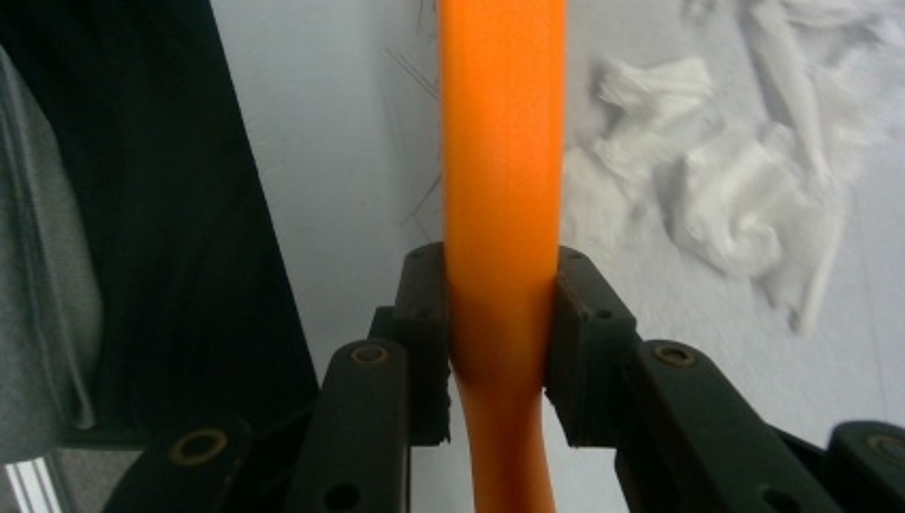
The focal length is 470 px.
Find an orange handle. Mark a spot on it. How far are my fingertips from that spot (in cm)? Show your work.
Where the fingertips would meet: pixel (488, 283), depth ≈ 11.2 cm
Orange handle: pixel (504, 35), depth ≈ 7.6 cm
Ahead = object depth - fingertip depth = 7.6 - 11.2 = -3.6 cm
Right of the fingertips ≈ 0.0 cm
Down from the fingertips ≈ -4.3 cm
Total distance = sqrt(ahead^2 + right^2 + down^2) = sqrt((-3.6)^2 + 0.0^2 + (-4.3)^2) = 5.6 cm
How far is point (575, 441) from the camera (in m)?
0.080
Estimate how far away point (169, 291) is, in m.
0.243
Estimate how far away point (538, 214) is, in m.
0.084
